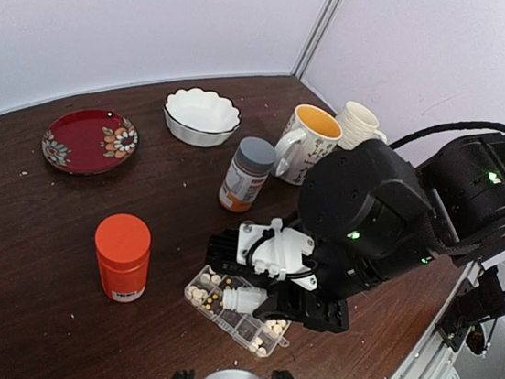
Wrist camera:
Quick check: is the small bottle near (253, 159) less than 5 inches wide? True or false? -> true
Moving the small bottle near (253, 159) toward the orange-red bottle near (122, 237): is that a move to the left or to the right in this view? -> left
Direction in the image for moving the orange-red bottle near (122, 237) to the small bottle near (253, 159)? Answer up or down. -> up
